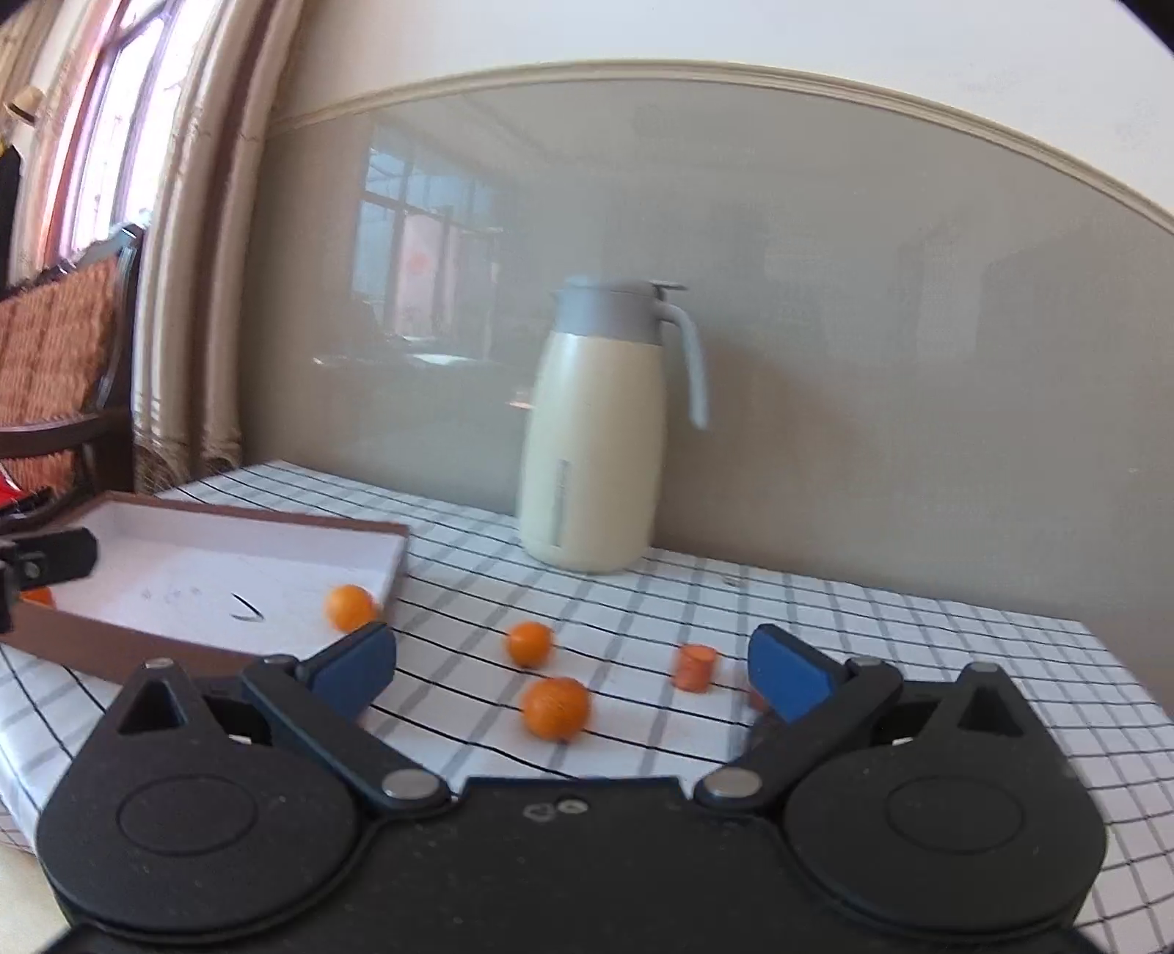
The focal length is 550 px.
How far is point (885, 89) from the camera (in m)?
0.42
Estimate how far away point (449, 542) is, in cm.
54.8
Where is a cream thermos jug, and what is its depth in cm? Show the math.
Position in the image: (593, 455)
Endpoints: (595, 571), (639, 280)
Apparent size = √((639 - 595)² + (571 - 280)²) = 294 px
Real size ≈ 27.0 cm
Depth = focal length × real size / apparent size = 550 × 27.0 / 294 = 50.5 cm
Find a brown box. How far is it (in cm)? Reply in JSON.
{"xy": [210, 588], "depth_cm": 37.1}
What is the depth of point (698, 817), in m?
0.05
